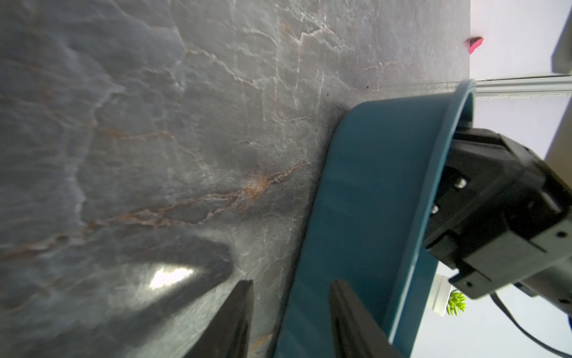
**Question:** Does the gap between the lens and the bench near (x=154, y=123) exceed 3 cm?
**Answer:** yes

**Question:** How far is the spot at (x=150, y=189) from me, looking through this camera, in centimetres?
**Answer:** 6.9 cm

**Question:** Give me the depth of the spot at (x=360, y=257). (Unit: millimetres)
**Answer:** 102 mm

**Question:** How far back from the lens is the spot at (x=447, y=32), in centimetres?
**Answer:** 30.0 cm

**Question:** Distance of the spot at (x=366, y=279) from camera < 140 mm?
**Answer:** yes

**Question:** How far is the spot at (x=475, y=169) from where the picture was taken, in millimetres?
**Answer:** 101 mm

